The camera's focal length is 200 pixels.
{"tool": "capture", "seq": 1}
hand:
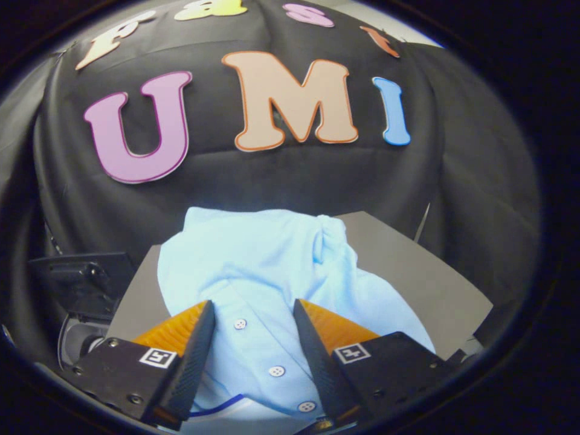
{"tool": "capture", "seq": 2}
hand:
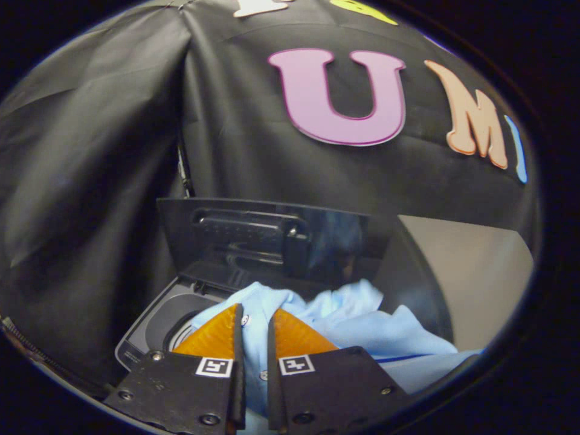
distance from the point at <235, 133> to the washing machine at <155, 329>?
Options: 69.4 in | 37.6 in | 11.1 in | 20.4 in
20.4 in
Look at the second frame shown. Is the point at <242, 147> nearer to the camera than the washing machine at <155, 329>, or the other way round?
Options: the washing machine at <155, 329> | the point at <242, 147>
the washing machine at <155, 329>
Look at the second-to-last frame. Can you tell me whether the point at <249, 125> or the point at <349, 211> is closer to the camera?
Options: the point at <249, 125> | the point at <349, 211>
the point at <249, 125>
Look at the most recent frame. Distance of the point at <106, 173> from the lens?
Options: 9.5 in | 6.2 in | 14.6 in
9.5 in
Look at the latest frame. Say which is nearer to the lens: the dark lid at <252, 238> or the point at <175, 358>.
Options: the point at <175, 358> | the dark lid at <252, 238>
the point at <175, 358>
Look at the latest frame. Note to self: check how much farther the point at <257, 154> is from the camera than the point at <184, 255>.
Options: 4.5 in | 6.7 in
4.5 in
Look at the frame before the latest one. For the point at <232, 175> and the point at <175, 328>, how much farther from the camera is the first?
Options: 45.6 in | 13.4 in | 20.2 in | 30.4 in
13.4 in
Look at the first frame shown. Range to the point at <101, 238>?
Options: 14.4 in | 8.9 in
14.4 in
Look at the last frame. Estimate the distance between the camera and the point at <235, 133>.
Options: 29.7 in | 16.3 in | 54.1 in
16.3 in
